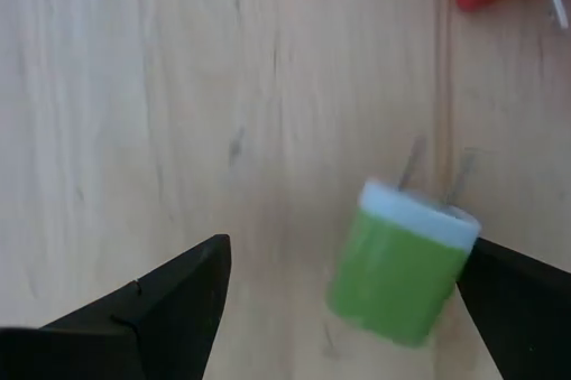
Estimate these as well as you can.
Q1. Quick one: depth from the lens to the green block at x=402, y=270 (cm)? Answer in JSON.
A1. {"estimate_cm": 8.7}

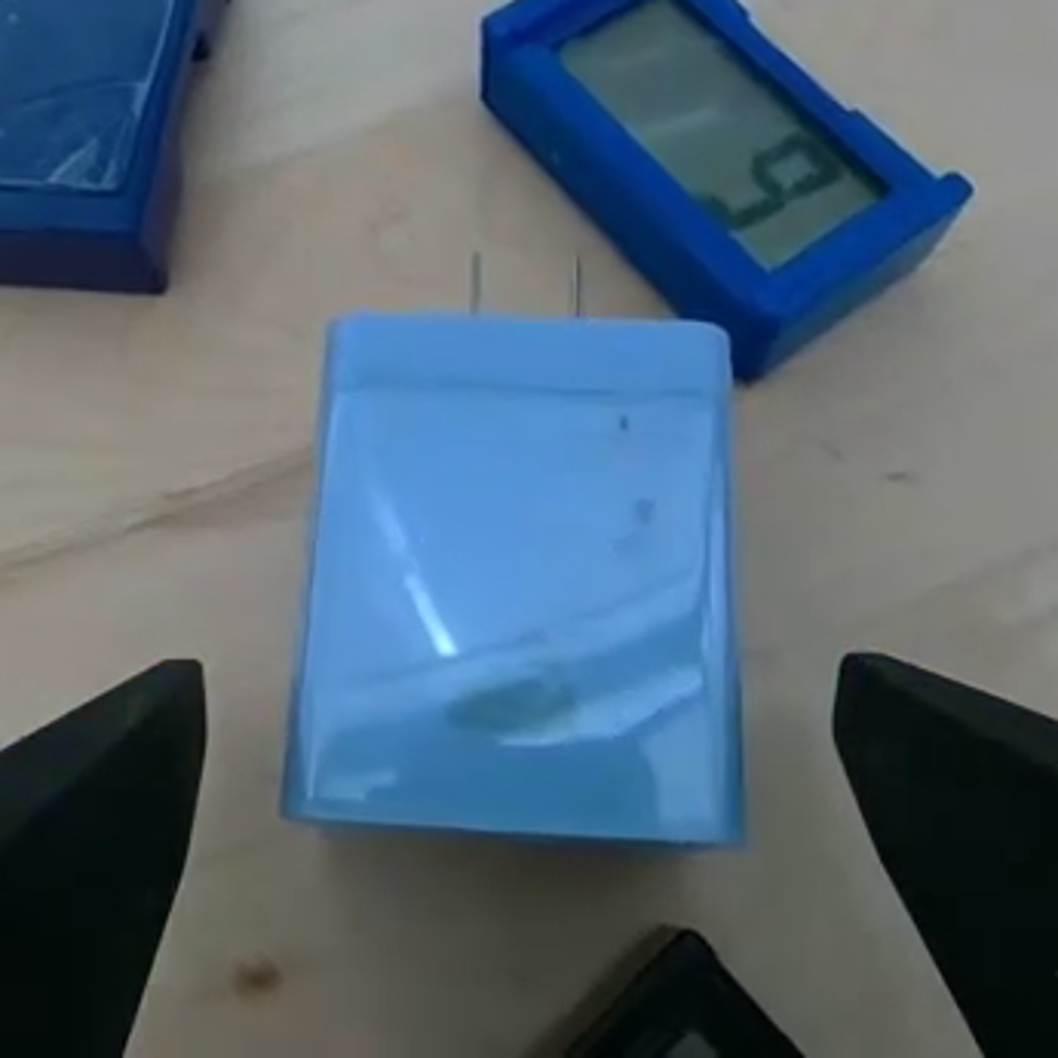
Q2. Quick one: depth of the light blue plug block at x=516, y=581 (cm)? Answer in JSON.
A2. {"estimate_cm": 10.5}

